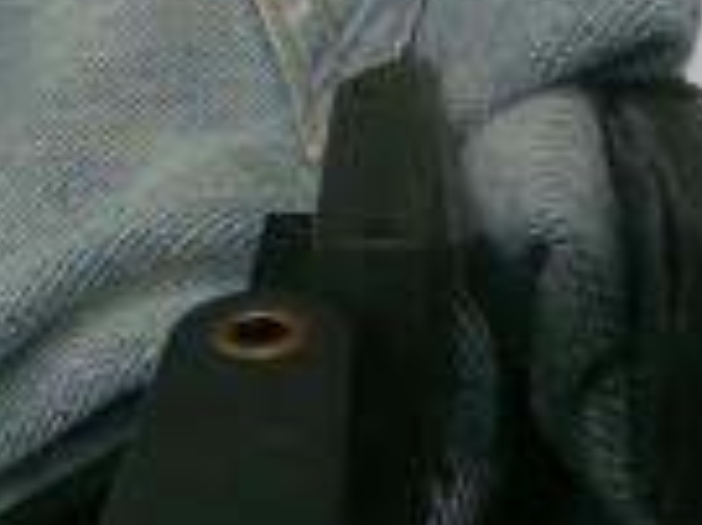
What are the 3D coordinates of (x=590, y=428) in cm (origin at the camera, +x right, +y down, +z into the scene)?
(1.9, 1.3, 8.9)

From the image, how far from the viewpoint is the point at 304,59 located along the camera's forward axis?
12.7cm

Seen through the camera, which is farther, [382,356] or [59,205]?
[59,205]

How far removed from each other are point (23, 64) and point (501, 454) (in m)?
0.08

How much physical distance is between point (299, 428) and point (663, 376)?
30mm

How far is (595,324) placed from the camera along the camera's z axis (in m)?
0.09

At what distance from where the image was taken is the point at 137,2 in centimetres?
14.0

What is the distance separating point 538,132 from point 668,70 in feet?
0.06

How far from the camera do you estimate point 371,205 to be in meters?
0.08

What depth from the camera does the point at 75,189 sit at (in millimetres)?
125

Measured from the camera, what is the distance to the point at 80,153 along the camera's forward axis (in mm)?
127

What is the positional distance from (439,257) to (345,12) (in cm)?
5.4

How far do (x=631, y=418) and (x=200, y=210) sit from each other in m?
0.05

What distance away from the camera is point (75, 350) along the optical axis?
114 millimetres

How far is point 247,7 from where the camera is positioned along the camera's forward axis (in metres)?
0.14

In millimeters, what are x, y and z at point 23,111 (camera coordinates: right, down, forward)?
(-39, -18, 136)

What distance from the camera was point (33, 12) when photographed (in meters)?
0.15

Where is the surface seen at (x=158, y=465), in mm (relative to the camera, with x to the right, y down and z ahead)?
(-10, 11, 63)

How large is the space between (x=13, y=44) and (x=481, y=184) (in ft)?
0.26
